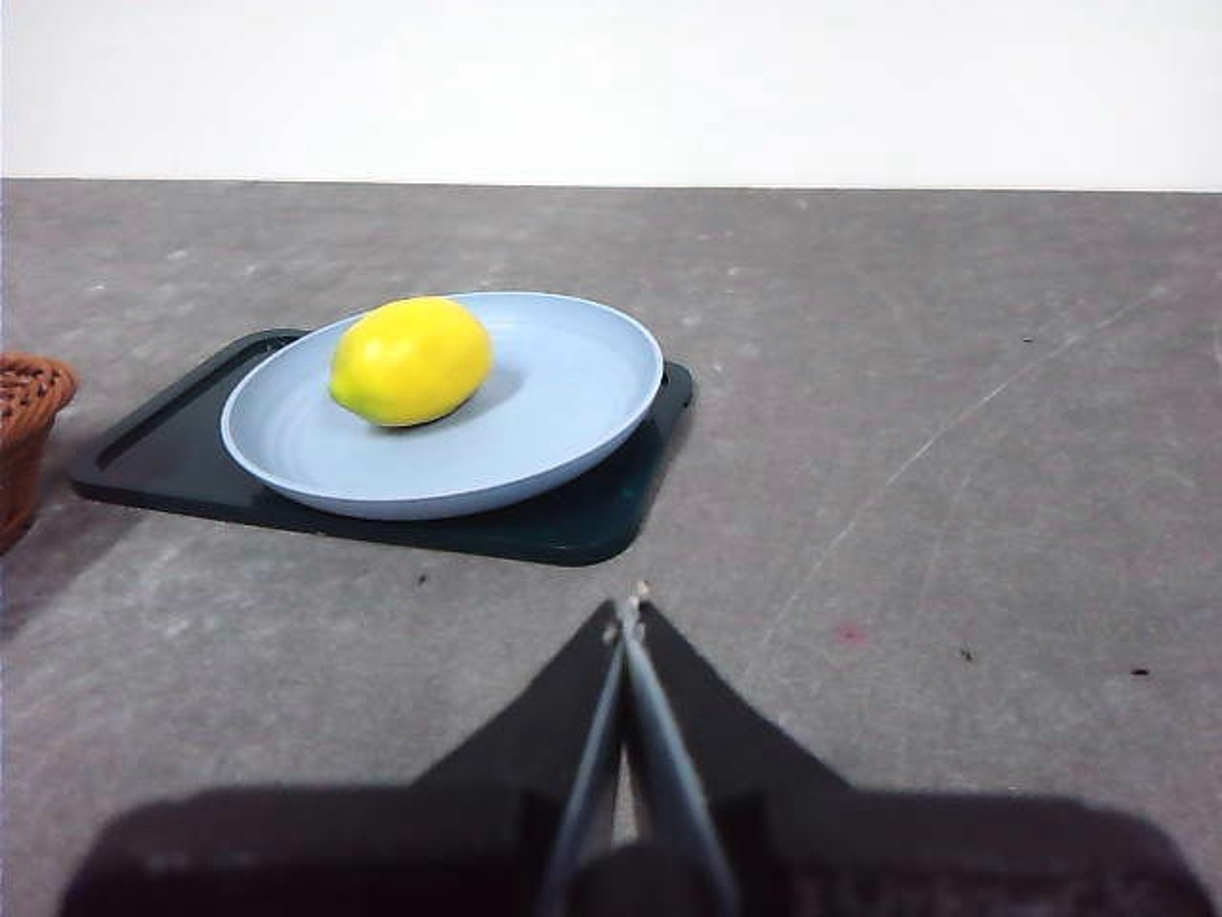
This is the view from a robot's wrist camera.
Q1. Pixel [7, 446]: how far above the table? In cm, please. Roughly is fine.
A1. It's 6cm up.

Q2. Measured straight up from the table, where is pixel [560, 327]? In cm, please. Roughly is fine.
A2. Its height is 2cm.

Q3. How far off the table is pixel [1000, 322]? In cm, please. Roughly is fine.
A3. It's 0cm up.

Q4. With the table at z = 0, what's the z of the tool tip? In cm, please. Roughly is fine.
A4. The tips are 12cm up.

